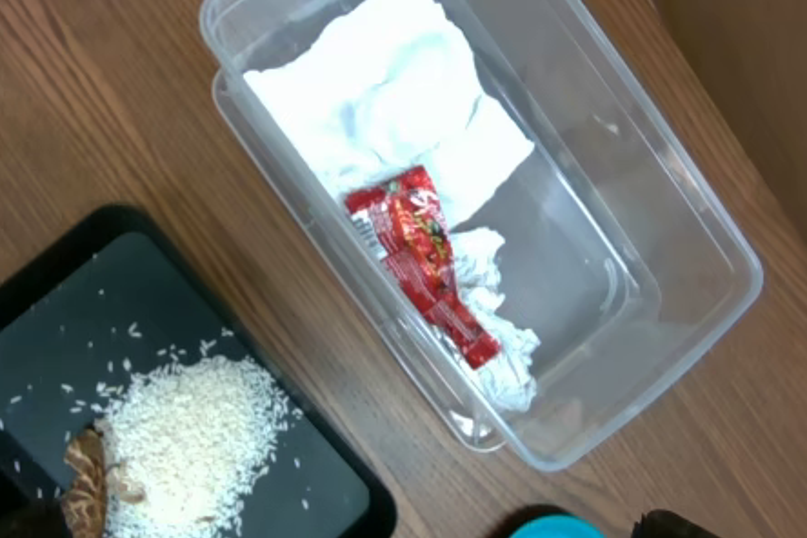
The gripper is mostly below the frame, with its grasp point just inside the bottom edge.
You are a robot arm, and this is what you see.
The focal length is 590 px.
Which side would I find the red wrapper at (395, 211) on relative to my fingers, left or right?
right

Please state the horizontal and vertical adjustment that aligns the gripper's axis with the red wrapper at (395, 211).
right 25 millimeters, down 28 millimeters

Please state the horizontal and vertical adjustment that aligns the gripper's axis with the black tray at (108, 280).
left 161 millimeters, down 70 millimeters

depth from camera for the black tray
approx. 383 millimeters

